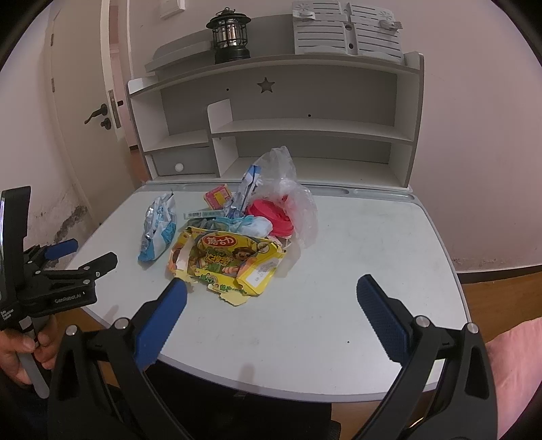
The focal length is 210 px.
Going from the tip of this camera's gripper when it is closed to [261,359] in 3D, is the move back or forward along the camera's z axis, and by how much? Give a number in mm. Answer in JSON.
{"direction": "forward", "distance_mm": 63}

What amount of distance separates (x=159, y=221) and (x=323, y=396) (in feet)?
1.18

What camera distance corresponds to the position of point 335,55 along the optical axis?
317 millimetres

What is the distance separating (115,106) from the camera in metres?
0.54

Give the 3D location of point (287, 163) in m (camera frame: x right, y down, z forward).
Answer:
(0.024, -0.095, 0.321)

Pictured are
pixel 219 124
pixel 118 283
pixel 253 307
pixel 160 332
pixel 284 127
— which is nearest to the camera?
pixel 160 332

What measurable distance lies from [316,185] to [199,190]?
0.29 metres

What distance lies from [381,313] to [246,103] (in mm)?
608

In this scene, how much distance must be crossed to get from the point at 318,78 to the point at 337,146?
20.9cm

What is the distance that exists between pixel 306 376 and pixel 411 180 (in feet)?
2.28

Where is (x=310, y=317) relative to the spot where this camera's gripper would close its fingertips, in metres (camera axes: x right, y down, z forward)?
(0.046, 0.078, 0.100)

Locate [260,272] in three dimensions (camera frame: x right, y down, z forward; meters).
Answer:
(-0.016, 0.068, 0.279)

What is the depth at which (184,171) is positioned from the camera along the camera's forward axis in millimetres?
567

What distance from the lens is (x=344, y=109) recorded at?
1.593 ft

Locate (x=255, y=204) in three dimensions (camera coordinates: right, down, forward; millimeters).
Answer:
(-25, -27, 314)

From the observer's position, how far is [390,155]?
52.5 centimetres

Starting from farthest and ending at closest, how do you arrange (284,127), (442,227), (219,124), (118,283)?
(442,227), (219,124), (284,127), (118,283)

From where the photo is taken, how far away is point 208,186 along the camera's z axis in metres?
0.51

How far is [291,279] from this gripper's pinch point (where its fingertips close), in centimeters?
15.5

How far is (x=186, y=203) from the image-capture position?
0.46 meters

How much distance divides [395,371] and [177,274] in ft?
1.02

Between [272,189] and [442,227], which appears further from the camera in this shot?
[442,227]

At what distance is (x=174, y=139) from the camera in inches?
22.22

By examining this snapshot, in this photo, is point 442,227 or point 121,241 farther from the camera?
point 442,227

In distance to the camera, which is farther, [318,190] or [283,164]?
[318,190]

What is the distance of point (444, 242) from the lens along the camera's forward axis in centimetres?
71.0

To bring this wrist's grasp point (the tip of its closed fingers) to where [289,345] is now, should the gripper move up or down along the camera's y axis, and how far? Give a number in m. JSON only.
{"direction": "down", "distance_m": 0.102}
